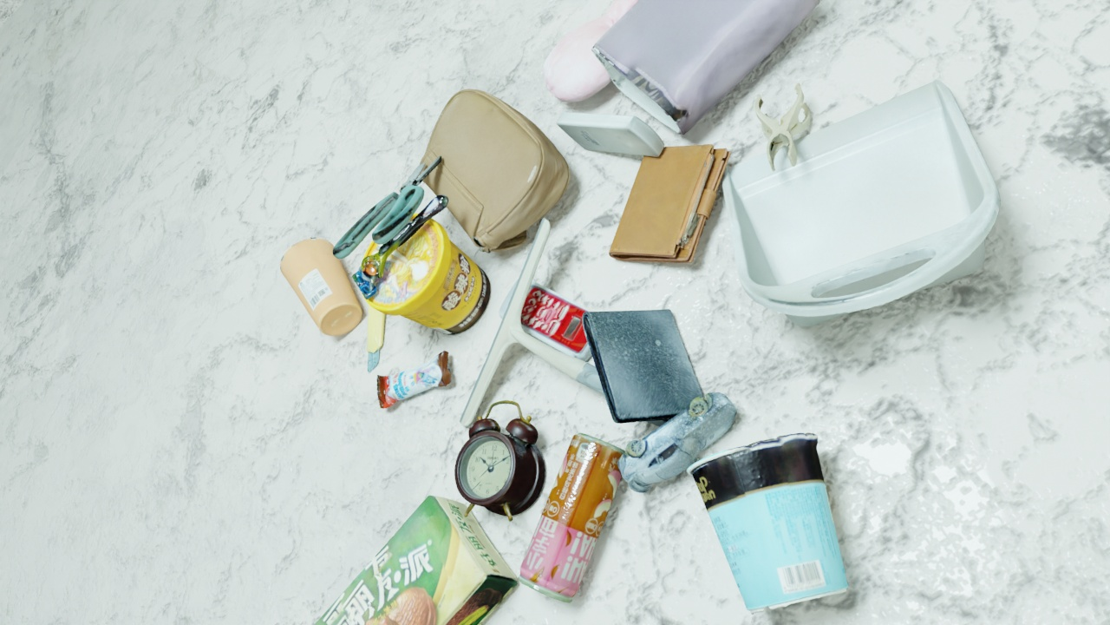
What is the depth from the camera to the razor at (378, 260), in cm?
86.8
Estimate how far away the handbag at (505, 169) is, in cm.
95.2
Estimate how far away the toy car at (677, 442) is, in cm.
72.1
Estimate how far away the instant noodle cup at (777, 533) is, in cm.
63.4
